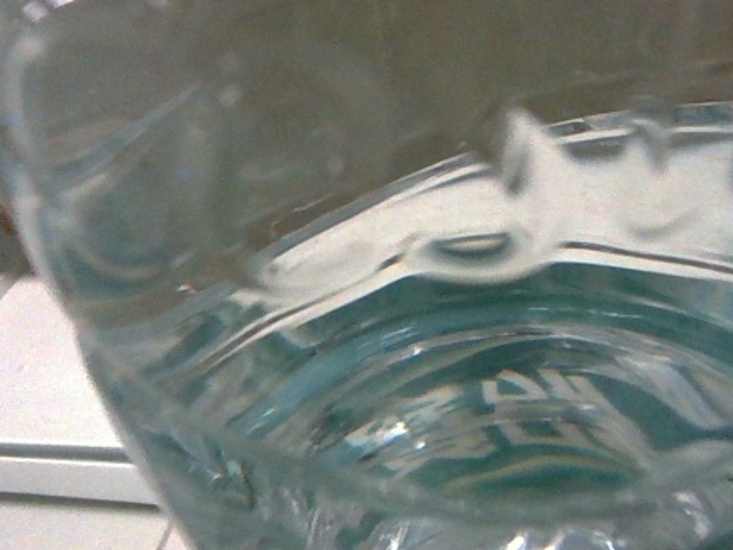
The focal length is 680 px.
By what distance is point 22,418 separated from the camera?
38.5 cm

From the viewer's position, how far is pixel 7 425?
38.4 cm

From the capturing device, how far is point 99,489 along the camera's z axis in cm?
36.2

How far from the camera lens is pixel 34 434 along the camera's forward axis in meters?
0.372

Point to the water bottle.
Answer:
[440,259]

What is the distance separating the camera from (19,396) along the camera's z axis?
0.399 meters
